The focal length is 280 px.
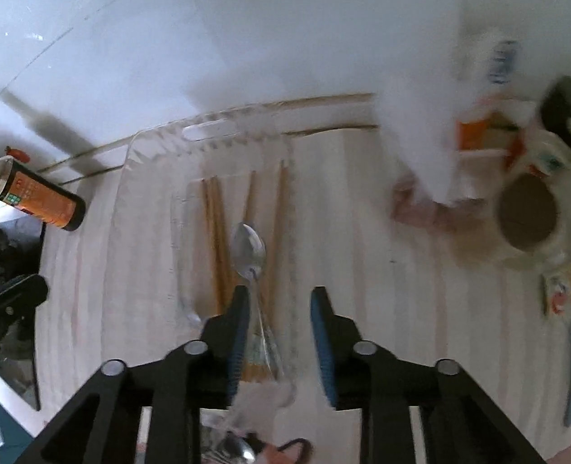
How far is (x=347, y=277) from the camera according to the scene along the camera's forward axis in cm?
26.4

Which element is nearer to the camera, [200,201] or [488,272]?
[488,272]

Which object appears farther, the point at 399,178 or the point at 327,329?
the point at 399,178

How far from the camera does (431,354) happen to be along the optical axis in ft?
0.739

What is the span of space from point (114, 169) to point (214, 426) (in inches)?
15.22

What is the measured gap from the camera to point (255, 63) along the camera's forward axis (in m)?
0.226

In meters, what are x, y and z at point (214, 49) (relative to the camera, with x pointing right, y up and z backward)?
(-0.064, 0.165, -0.207)

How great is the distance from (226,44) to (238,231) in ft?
0.622

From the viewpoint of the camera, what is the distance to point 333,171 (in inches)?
11.68

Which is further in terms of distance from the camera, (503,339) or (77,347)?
(77,347)

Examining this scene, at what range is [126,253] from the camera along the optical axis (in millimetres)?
324

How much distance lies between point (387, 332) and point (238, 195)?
0.706ft

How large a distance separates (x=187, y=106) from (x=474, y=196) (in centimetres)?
30.0

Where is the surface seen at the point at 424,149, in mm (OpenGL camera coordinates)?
(112, 65, -197)

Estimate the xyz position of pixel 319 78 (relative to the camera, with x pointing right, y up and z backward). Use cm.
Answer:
(3.5, 15.2, -24.6)

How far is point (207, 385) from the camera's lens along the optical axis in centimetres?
7.0

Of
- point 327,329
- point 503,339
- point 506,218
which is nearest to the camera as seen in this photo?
point 327,329

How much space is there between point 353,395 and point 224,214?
264 mm

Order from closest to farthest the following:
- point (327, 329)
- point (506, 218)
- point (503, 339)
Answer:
point (327, 329)
point (506, 218)
point (503, 339)

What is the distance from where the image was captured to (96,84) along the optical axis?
0.220 m

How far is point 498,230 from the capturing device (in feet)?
0.577

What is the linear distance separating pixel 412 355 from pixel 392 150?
218 millimetres

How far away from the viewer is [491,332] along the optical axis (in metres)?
0.214
